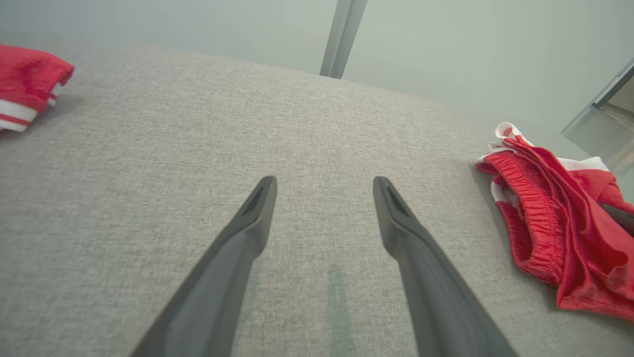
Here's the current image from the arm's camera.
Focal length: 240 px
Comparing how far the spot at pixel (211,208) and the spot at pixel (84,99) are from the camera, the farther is the spot at pixel (84,99).
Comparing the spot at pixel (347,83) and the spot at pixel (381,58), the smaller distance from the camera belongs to the spot at pixel (347,83).
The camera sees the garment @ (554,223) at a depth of 169 mm.
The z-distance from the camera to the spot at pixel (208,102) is 224 mm.
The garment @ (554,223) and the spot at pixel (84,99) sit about 375 mm from each other.
